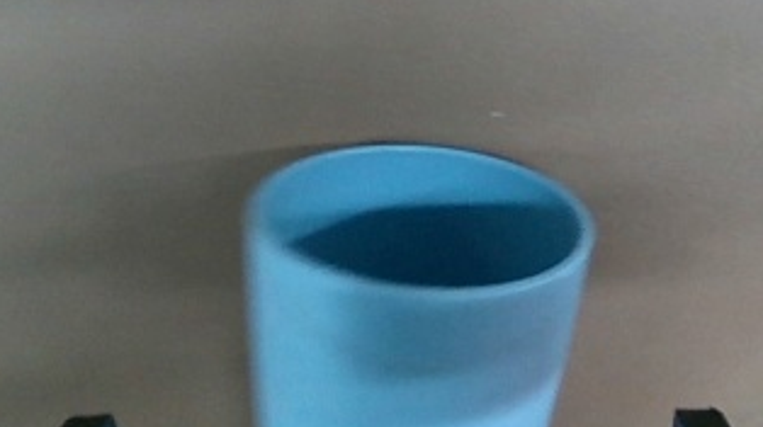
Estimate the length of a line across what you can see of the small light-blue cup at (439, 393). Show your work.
Actual size ≈ 7.1 cm
Endpoints: (256, 393), (555, 393)
Size in pixels = 555 - 256 = 299 px
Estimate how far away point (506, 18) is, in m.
0.239
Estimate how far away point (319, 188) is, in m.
0.241
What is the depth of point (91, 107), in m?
0.243
